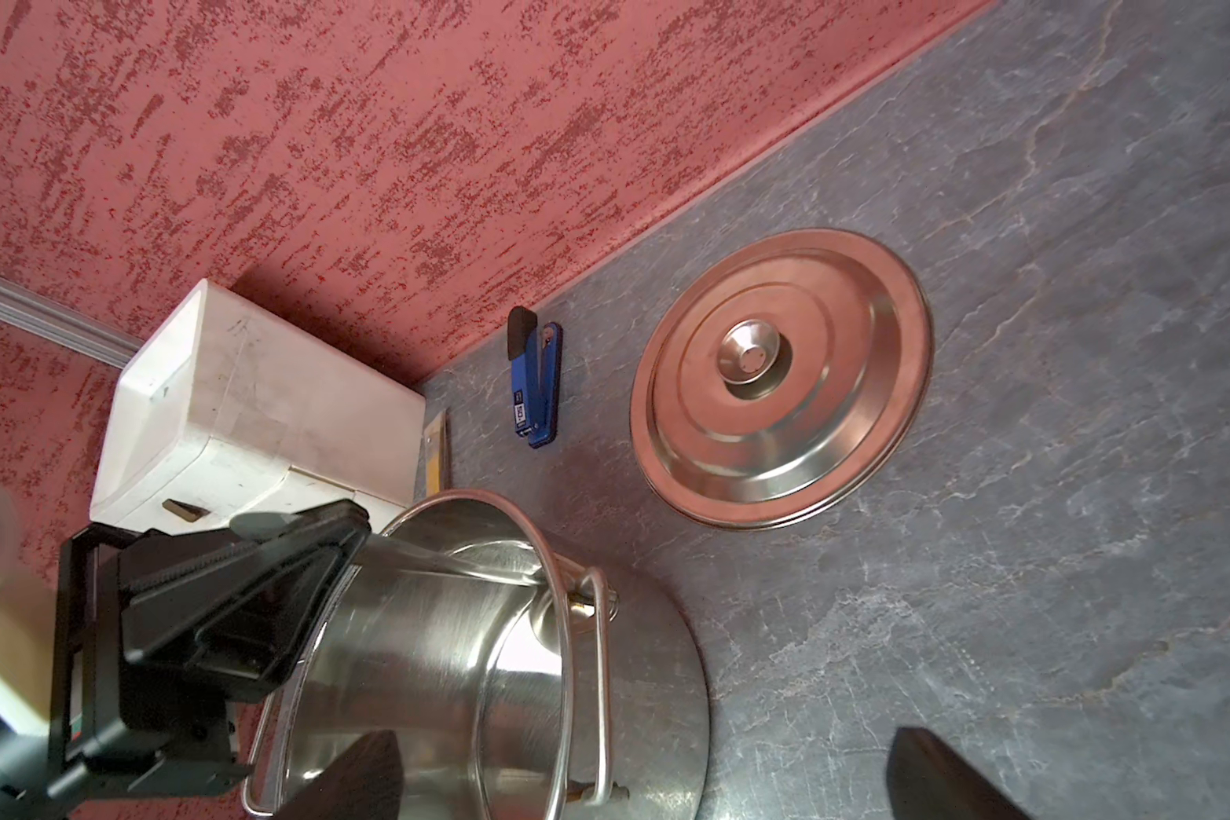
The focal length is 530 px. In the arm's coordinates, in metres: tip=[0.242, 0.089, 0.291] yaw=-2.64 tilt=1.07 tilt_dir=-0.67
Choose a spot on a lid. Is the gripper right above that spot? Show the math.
Lid: pixel (789, 351)
Going straight down, the gripper lands at: (923, 759)
Error right in the picture ≈ -0.034 m
Error up in the picture ≈ 0.271 m
Picture right, in the arm's axes = (cos(yaw), sin(yaw)) = (cos(-2.64), sin(-2.64)) = (-0.877, -0.481)
Picture up, in the arm's axes = (-sin(yaw), cos(yaw)) = (0.481, -0.877)
Move = error right × picture right + error up × picture up = -0.034 × (-0.877, -0.481) + 0.271 × (0.481, -0.877) = (0.160, -0.221) m
Target = tip + move = (0.242, 0.089) + (0.160, -0.221) = (0.402, -0.132) m
Distance to move = √(0.160² + (-0.221)²) = 0.273 m
Lined up (within 0.02 m)? 0.273 ≥ 0.02, so no
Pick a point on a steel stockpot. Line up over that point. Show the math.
Steel stockpot: pixel (538, 695)
Going straight down, the gripper lands at: (923, 759)
Error right in the picture ≈ -0.300 m
Error up in the picture ≈ 0.044 m
Picture right, in the arm's axes = (cos(yaw), sin(yaw)) = (cos(-2.64), sin(-2.64)) = (-0.877, -0.481)
Picture up, in the arm's axes = (-sin(yaw), cos(yaw)) = (0.481, -0.877)
Move = error right × picture right + error up × picture up = -0.300 × (-0.877, -0.481) + 0.044 × (0.481, -0.877) = (0.284, 0.106) m
Target = tip + move = (0.242, 0.089) + (0.284, 0.106) = (0.526, 0.195) m
Distance to move = √(0.284² + 0.106²) = 0.303 m
Lined up before the move (within 0.02 m)? 0.303 ≥ 0.02, so no
